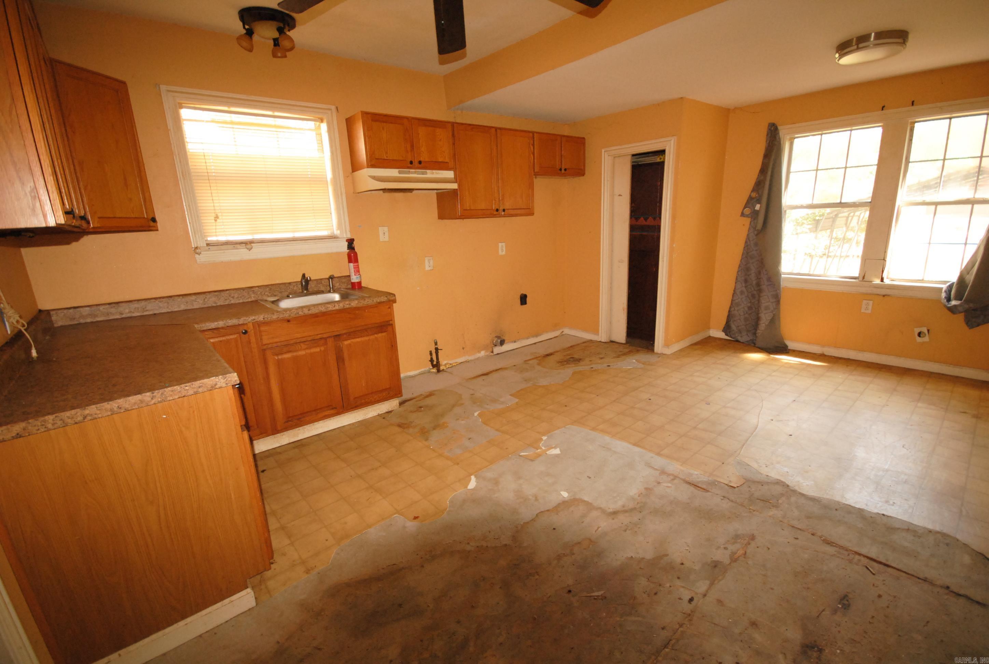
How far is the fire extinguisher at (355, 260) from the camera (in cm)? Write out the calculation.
Opposite edges: (350, 237), (357, 289)
Actual span ~ 43.0 cm
Span in pixels = sqrt((357 - 350)**2 + (289 - 237)**2) = 52 px
Focal length ~ 410 px
Depth = focal length * actual span / span in pixels = 410 * 43.0 / 52 = 339.0 cm
